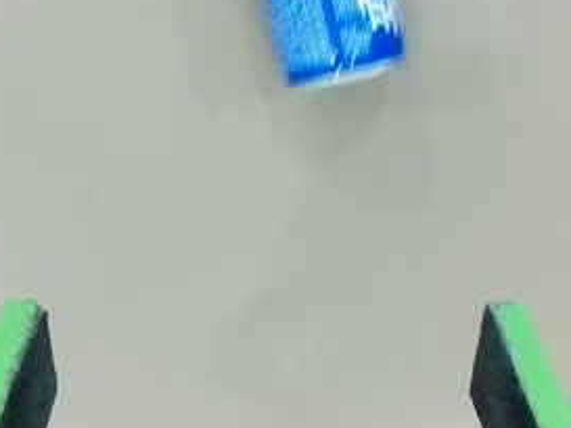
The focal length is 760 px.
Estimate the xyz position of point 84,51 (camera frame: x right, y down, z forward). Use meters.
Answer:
(-0.088, -0.070, 0.317)

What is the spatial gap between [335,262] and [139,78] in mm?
122

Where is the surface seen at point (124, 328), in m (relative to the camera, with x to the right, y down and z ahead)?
(-0.074, 0.054, 0.345)

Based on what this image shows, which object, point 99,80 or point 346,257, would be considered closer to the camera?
point 99,80

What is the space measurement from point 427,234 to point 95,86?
0.547 ft

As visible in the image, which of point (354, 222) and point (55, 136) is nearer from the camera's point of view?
point (55, 136)

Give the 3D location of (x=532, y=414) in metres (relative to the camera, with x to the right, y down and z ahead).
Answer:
(0.036, 0.030, 0.105)

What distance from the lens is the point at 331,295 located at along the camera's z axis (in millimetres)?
353

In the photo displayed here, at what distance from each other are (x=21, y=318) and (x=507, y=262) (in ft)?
0.927

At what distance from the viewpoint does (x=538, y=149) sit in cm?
35.0

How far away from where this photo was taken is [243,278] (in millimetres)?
346

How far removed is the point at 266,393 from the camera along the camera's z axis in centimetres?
35.9

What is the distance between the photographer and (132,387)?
0.351 metres

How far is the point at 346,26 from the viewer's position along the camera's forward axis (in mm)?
275

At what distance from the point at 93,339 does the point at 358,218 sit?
136 millimetres

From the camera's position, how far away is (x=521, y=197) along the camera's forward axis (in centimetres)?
35.4

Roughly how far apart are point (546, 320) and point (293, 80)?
187 mm

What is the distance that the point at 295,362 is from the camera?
35.8 centimetres

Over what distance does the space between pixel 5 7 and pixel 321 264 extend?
0.184m

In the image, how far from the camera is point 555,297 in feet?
1.207
